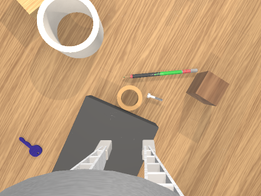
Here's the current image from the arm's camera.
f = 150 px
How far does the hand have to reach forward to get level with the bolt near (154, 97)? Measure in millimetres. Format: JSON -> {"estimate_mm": 177}
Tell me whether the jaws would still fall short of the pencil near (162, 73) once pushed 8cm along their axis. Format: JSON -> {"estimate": true}
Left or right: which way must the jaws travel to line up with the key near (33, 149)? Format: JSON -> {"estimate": "left"}
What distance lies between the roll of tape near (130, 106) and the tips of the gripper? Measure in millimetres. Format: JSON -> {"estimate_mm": 159}
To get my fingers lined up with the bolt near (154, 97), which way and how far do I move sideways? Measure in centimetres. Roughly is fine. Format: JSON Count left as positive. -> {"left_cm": -3}
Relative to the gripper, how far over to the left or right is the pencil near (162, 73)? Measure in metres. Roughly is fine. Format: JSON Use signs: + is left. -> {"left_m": -0.05}
